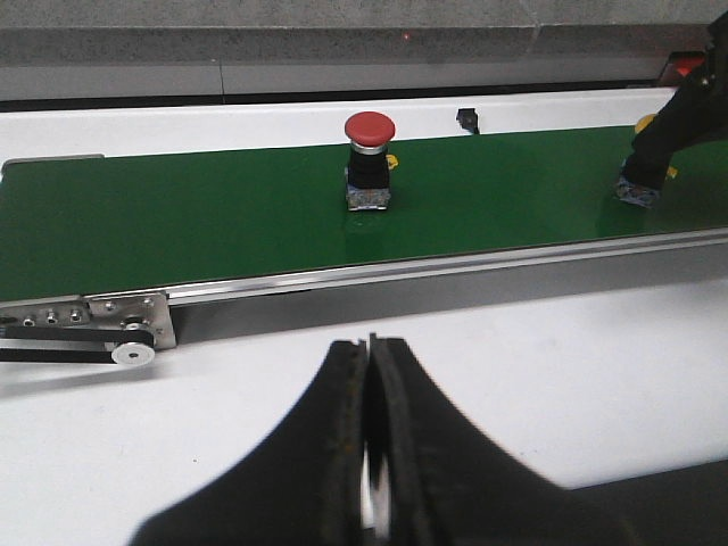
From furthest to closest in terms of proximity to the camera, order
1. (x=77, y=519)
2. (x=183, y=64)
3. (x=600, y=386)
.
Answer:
1. (x=183, y=64)
2. (x=600, y=386)
3. (x=77, y=519)

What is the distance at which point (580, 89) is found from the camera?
75.4cm

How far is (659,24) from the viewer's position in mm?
691

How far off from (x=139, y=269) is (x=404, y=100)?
41.7 centimetres

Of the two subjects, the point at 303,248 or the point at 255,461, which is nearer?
the point at 255,461

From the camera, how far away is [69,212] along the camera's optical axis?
0.428m

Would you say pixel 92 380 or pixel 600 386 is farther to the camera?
pixel 600 386

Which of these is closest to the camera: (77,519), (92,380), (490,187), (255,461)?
(255,461)

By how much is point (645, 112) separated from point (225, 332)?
0.601 metres

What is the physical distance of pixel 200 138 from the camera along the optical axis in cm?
61.3

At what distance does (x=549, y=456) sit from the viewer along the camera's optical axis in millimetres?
396

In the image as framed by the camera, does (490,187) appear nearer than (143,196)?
No

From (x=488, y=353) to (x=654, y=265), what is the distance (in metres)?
0.206

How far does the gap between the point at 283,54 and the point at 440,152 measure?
234mm

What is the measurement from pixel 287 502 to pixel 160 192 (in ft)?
1.396

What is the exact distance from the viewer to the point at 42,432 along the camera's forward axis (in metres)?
0.378

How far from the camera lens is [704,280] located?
20.66 inches

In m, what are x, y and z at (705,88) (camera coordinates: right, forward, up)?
(0.223, 0.368, 0.105)

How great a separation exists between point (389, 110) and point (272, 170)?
0.247 m

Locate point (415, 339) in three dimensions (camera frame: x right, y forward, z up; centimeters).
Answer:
(4.1, 45.5, -7.5)

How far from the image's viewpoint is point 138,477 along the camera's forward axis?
364mm

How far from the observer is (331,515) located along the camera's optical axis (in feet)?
0.195

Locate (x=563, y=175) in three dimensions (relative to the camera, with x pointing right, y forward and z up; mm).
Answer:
(178, 503, 65)
